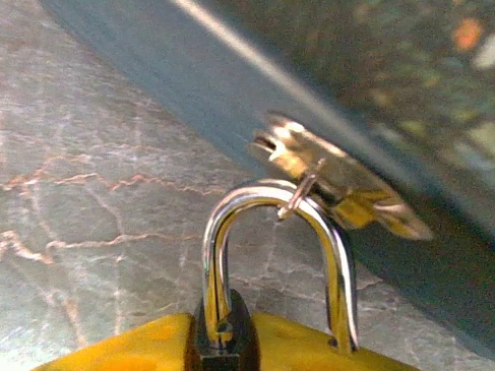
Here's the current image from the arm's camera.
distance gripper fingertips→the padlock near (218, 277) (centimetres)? About 2.3 cm
